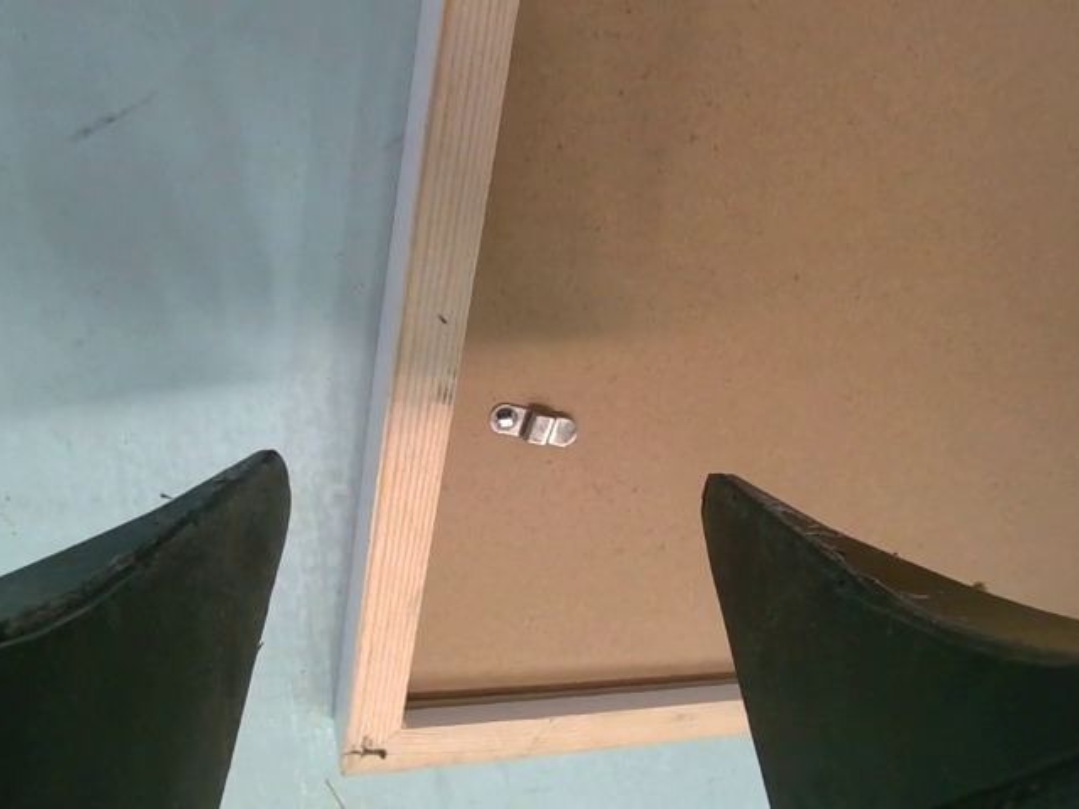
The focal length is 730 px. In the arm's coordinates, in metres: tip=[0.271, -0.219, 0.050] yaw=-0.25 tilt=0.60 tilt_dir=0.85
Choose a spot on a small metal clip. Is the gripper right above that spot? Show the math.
Small metal clip: at (538, 425)
Going straight down, the gripper lands at: (457, 440)
Error right in the picture ≈ 0.027 m
Error up in the picture ≈ -0.004 m
Picture right, in the arm's axes = (cos(yaw), sin(yaw)) = (cos(-0.25), sin(-0.25)) = (0.969, -0.247)
Picture up, in the arm's axes = (-sin(yaw), cos(yaw)) = (0.247, 0.969)
Move = error right × picture right + error up × picture up = 0.027 × (0.969, -0.247) + (-0.004) × (0.247, 0.969) = (0.025, -0.011) m
New position = tip + move = (0.271, -0.219) + (0.025, -0.011) = (0.296, -0.230) m
Distance to move = √(0.025² + (-0.011)²) = 0.027 m
Lined up (within 0.02 m)? 0.027 ≥ 0.02, so no
